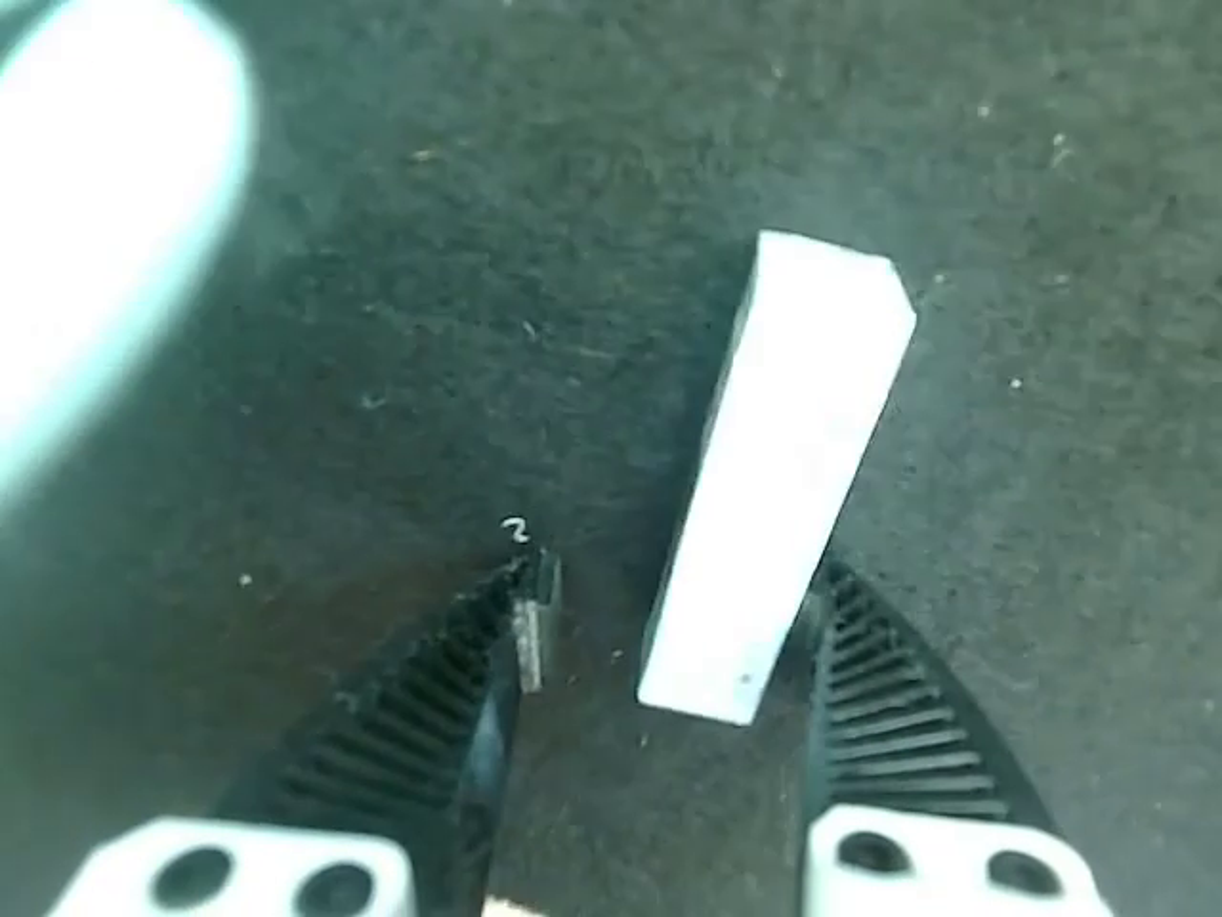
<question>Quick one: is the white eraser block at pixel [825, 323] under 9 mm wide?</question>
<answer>Nope.</answer>
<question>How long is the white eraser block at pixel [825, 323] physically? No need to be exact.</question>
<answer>About 73 mm.</answer>
